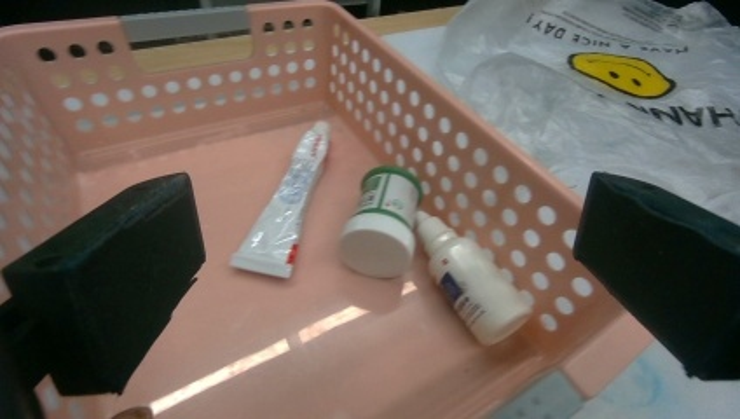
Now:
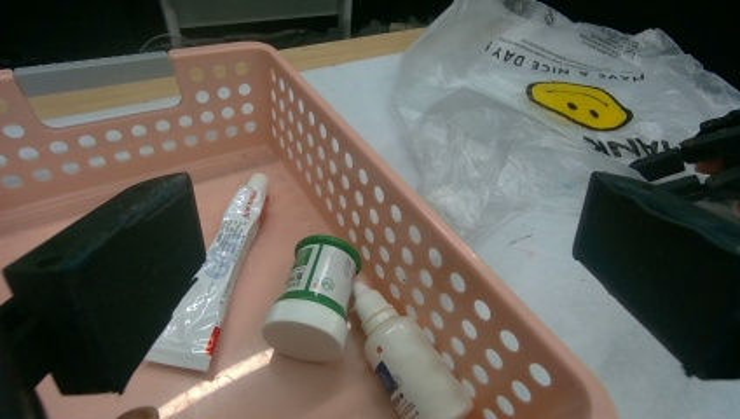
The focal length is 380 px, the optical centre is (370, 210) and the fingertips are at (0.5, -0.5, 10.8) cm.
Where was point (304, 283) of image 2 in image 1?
[377, 203]
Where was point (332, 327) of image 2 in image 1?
[405, 237]
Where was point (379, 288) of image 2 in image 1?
[439, 216]
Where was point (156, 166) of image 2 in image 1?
[226, 116]
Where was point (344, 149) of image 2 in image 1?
[411, 88]
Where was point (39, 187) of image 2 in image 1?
[130, 128]
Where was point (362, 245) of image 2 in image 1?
[422, 180]
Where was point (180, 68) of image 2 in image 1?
[254, 21]
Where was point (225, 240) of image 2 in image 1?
[297, 173]
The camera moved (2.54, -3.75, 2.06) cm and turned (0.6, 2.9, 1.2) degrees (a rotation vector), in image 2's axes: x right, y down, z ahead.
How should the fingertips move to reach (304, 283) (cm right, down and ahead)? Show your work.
Same point in image 1: (377, 203)
Lens distortion: small
Without the rotation = (377, 203) rotated by (-0.6, -2.9, -1.2) degrees = (358, 207)
Parallax in y = 207 − 283 = -76 px
Pixels from centre = 207 − 210 = -3 px
Depth = (focal length × move down − pixels from centre × move ahead) ÷ parallax = (380 × (-3.75) − (-3) × 2.06) ÷ (-76) = (-1425 − (-6.18)) ÷ (-76) = -1418.82 ÷ (-76) = 18.7 cm
Right of the camera = (x − centre x) × depth ÷ focal length = (304 − 370) × 18.7 ÷ 380 = -3.2 cm
Down from the camera = (y − centre y) × depth ÷ focal length = (283 − 210) × 18.7 ÷ 380 = 3.6 cm
Offset = (right, down, depth) − fingertips = (-3.2, 3.6, 18.7) − (0.5, -0.5, 10.8) = (-3.7, 4.1, 7.9) cm
If I closed now, would that point be between the fingertips? no
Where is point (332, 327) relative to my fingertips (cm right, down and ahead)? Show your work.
Same point in image 1: (405, 237)
Lens distortion: small
Without the rotation = (405, 237) rotated by (-0.6, -2.9, -1.2) degrees = (386, 240)
Parallax in y = 240 − 327 = -87 px
Pixels from centre = 240 − 210 = 30 px
Depth = (focal length × move down − pixels from centre × move ahead) ÷ parallax = (380 × (-3.75) − 30 × 2.06) ÷ (-87) = (-1425 − 61.8) ÷ (-87) = -1486.8 ÷ (-87) = 17.1 cm
Right of the camera = (x − centre x) × depth ÷ focal length = (332 − 370) × 17.1 ÷ 380 = -1.7 cm
Down from the camera = (y − centre y) × depth ÷ focal length = (327 − 210) × 17.1 ÷ 380 = 5.3 cm
Offset = (right, down, depth) − fingertips = (-1.7, 5.3, 17.1) − (0.5, -0.5, 10.8) = (-2.2, 5.8, 6.3) cm
If I closed now, would that point be between the fingertips? no
